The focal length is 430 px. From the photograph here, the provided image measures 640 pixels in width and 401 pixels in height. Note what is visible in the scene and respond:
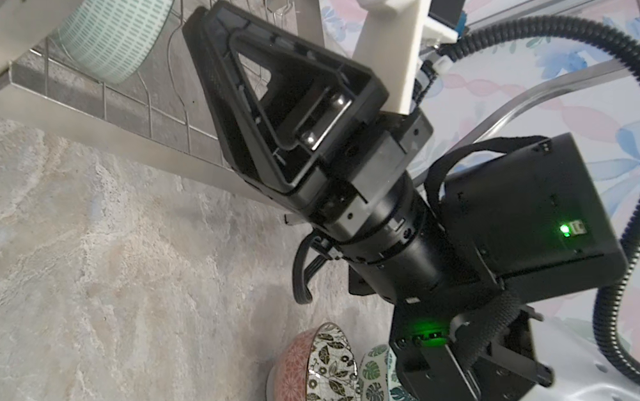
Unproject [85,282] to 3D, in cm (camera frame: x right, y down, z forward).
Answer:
(-14.1, 4.7, 23.4)

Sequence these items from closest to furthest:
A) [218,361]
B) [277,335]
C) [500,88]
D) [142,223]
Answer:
1. [142,223]
2. [218,361]
3. [277,335]
4. [500,88]

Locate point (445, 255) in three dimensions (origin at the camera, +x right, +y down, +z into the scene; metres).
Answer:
(0.068, 0.030, 0.283)

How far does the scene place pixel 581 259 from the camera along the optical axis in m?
0.253

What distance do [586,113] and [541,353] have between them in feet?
2.139

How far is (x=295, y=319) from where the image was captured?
18.63 inches

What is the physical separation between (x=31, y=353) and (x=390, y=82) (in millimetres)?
227

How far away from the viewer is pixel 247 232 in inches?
16.40

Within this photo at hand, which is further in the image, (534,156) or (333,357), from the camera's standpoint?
(333,357)

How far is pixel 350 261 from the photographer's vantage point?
275 mm

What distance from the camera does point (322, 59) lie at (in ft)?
0.694

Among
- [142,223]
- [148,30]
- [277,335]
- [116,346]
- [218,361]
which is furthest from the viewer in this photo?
[277,335]

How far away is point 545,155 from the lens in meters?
0.248

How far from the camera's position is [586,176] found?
23.9 centimetres

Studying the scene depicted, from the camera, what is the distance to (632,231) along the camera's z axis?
25.8cm

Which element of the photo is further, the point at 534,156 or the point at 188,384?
the point at 188,384

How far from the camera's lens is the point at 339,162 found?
21.3 centimetres

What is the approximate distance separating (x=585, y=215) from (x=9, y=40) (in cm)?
25.5

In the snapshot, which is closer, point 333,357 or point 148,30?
point 148,30

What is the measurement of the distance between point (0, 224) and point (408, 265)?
229 mm

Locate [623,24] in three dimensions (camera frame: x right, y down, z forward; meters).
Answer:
(0.454, -0.263, 0.850)

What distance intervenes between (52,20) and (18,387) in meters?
0.172

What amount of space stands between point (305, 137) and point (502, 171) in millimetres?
105
